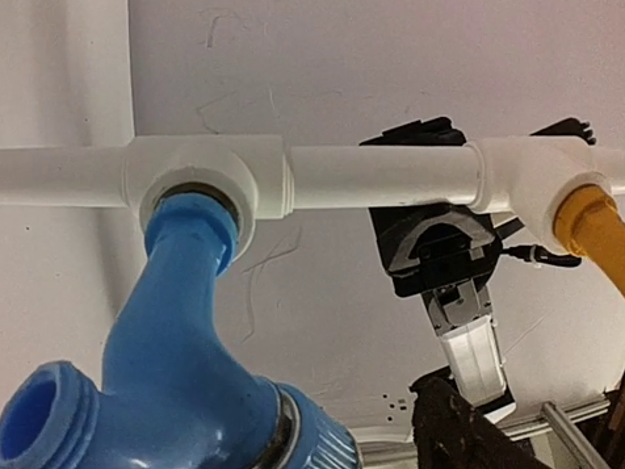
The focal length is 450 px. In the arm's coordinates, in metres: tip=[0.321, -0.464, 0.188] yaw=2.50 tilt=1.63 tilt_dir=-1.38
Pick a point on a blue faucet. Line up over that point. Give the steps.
Blue faucet: at (177, 415)
Where the gripper would land: (263, 400)
Offset right in the image ~ -0.002 m
Offset up in the image ~ -0.031 m
Image right, in the arm's axes = (cos(yaw), sin(yaw)) = (cos(2.50), sin(2.50)) = (-0.801, 0.598)
Image up, in the arm's axes = (-sin(yaw), cos(yaw)) = (-0.598, -0.801)
Move = offset right * image right + offset up * image up = -0.002 * (-0.801, 0.598) + (-0.031) * (-0.598, -0.801) = (0.020, 0.024) m
New position = tip + move = (0.321, -0.464) + (0.020, 0.024) = (0.341, -0.440) m
Distance to move = sqrt(0.020**2 + 0.024**2) = 0.031 m
Lined up before the move (within 0.02 m)? 0.031 >= 0.02, so no
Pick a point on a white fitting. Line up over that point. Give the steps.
White fitting: at (335, 176)
Where the gripper would land: (263, 400)
Offset right in the image ~ -0.074 m, after correcting for the viewing angle (in raw pixels, the point is right of the landing spot)
Offset up in the image ~ 0.054 m
Image right, in the arm's axes = (cos(yaw), sin(yaw)) = (cos(2.50), sin(2.50)) = (-0.801, 0.598)
Image up, in the arm's axes = (-sin(yaw), cos(yaw)) = (-0.598, -0.801)
Move = offset right * image right + offset up * image up = -0.074 * (-0.801, 0.598) + 0.054 * (-0.598, -0.801) = (0.027, -0.088) m
New position = tip + move = (0.321, -0.464) + (0.027, -0.088) = (0.348, -0.552) m
Distance to move = sqrt(0.027**2 + (-0.088)**2) = 0.092 m
Lined up before the move (within 0.02 m)? 0.092 >= 0.02, so no
